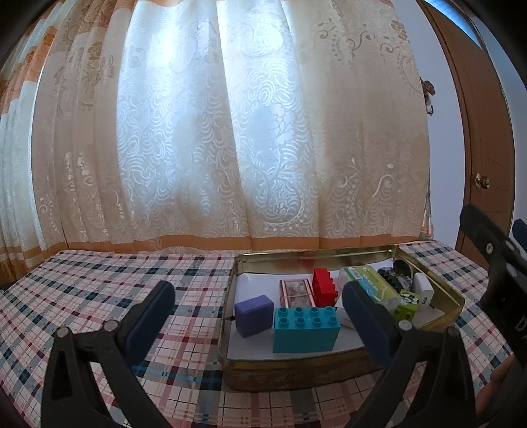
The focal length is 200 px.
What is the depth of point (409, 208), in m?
0.390
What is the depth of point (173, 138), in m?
0.386
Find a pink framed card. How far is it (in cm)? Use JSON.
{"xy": [294, 292], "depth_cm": 25.0}
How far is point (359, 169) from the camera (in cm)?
36.7
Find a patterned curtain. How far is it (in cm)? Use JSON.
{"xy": [230, 132], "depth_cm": 34.5}
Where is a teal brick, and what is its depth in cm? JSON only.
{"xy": [304, 330], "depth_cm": 16.5}
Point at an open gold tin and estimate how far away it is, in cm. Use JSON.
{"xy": [313, 255], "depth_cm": 31.4}
